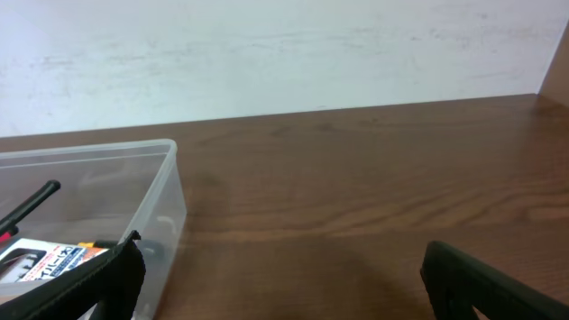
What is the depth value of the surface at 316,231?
33.0 cm
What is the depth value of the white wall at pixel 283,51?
55.1 cm
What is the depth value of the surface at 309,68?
57.1 cm
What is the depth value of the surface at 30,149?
55.9 cm
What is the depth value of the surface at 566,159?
41.2 cm
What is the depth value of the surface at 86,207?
36.5 cm
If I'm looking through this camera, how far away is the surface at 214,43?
53.6 cm
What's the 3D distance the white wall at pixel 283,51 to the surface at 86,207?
40.9 cm
